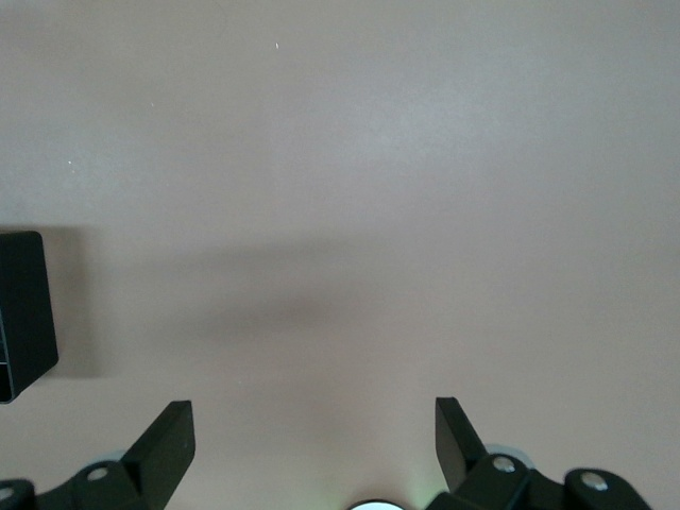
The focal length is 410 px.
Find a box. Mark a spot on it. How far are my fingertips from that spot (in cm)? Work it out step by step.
Where the fingertips would meet: at (315, 406), depth ≈ 16.4 cm
Box: at (20, 313), depth ≈ 57.2 cm
Forward = object depth - fingertip depth = 57.2 - 16.4 = 40.8 cm
Right of the fingertips ≈ -44.2 cm
Down from the fingertips ≈ 2.1 cm
Distance = sqrt(forward^2 + right^2 + down^2) = sqrt(40.8^2 + (-44.2)^2 + 2.1^2) = 60.2 cm
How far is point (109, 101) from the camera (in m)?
0.59
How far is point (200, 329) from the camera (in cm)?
65.3
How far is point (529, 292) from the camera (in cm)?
61.9
